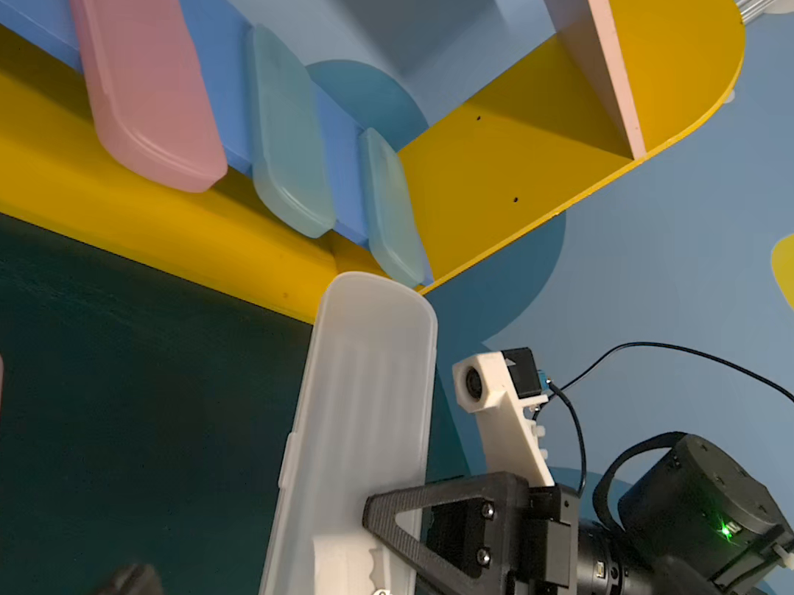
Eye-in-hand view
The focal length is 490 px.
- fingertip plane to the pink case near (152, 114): 22.4 cm.
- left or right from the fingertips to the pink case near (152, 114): Left.
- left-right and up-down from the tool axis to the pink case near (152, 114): Left 14.1 cm / up 4.6 cm.
